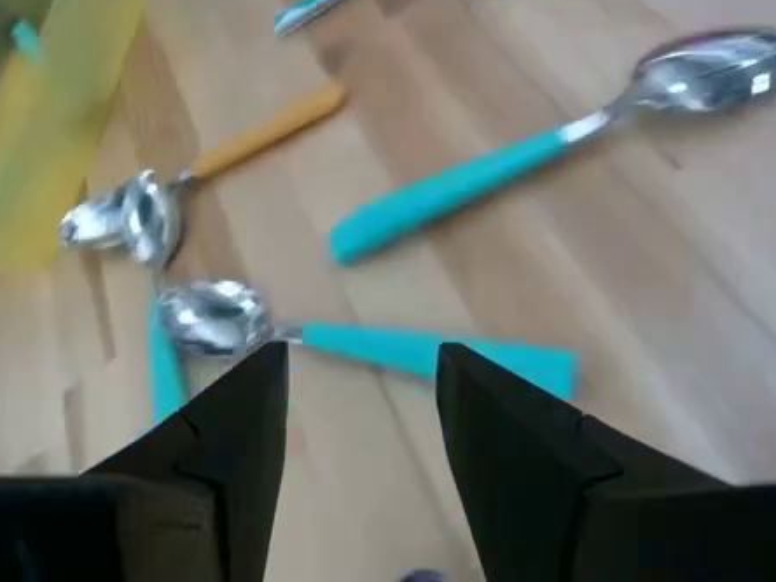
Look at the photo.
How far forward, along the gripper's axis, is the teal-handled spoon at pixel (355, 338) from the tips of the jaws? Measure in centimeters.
approx. 11.4cm
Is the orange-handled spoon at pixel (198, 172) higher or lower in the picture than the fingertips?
higher
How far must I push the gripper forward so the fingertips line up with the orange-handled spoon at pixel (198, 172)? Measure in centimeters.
approx. 23.1cm
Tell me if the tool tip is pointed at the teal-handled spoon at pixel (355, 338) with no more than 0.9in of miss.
no
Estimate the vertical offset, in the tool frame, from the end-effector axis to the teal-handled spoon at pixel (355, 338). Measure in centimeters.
down 5.3cm
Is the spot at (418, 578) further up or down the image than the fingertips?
down
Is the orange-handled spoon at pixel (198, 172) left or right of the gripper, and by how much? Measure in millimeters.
left 76mm
